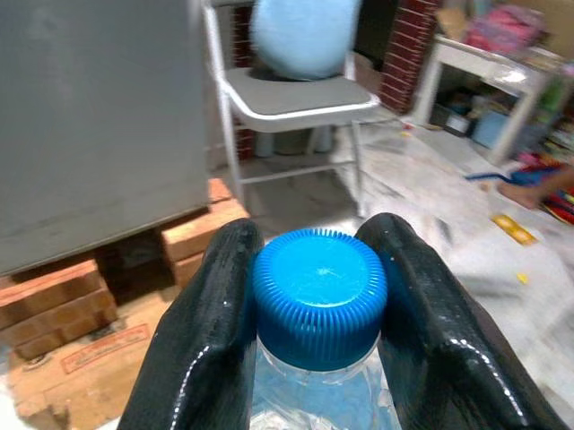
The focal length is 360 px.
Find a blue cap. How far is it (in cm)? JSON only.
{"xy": [319, 281], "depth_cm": 7.3}
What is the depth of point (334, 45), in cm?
100.8
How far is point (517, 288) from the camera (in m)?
1.041
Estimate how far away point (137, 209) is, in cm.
76.9
